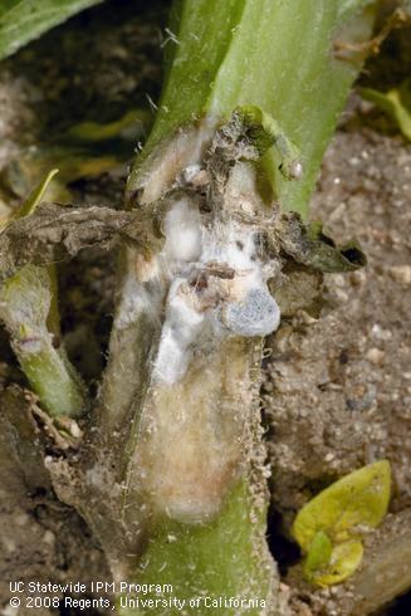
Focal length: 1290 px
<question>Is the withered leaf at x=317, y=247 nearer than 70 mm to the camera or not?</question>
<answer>no</answer>
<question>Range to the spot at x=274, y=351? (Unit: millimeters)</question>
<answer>171</answer>
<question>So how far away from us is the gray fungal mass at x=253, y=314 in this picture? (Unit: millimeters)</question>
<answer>146</answer>
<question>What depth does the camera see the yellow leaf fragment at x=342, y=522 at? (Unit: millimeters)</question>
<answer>165</answer>
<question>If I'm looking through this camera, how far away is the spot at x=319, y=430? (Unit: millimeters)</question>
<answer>171</answer>
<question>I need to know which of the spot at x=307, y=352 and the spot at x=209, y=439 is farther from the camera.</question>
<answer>spot at x=307, y=352</answer>
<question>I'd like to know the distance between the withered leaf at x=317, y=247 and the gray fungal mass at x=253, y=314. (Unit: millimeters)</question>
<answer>11</answer>
